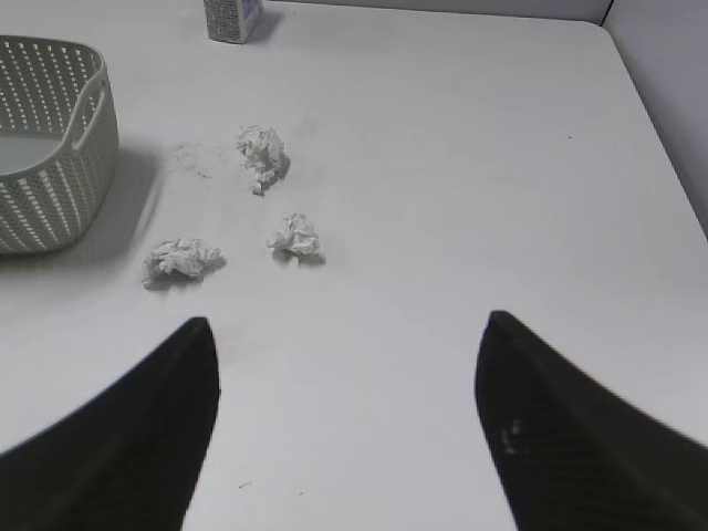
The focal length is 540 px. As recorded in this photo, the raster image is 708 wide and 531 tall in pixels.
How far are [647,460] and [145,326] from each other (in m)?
0.334

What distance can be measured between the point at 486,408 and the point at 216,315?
274mm

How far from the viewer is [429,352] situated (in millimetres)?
352

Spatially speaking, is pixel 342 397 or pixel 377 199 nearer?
pixel 342 397

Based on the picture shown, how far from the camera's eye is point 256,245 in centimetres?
40.0

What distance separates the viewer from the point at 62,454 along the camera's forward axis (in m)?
0.070

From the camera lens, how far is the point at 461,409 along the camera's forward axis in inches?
12.91

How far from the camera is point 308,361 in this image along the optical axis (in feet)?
1.126

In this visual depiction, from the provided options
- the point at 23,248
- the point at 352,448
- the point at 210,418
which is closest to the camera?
the point at 210,418

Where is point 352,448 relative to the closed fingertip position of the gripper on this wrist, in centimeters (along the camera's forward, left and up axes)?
(18.9, 0.1, -9.0)

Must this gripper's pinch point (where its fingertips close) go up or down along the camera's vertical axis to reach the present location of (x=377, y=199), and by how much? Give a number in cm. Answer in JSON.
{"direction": "up", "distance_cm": 6.2}

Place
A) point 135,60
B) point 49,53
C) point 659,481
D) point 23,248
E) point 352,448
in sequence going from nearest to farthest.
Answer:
1. point 659,481
2. point 352,448
3. point 23,248
4. point 49,53
5. point 135,60

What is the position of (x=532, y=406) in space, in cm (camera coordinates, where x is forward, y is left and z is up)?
(9.1, -2.9, -2.7)

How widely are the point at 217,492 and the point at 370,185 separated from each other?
0.829ft

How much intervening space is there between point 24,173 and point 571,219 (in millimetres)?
380

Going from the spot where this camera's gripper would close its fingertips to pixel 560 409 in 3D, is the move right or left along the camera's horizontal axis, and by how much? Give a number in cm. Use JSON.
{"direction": "right", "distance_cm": 3.2}

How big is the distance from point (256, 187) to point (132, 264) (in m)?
0.111

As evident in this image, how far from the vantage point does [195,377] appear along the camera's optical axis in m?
0.103

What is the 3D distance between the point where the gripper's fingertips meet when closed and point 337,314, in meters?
0.246

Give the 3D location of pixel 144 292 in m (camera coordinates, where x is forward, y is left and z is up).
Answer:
(0.369, 0.143, -0.032)

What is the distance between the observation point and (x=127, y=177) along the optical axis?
43.6 centimetres

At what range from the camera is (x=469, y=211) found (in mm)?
432

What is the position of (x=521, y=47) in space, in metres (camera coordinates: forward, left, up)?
(0.590, -0.178, 0.214)

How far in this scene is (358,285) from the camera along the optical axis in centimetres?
38.1

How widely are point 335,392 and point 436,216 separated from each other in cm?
16.7

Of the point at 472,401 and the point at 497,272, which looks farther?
the point at 497,272

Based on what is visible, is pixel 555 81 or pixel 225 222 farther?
pixel 555 81
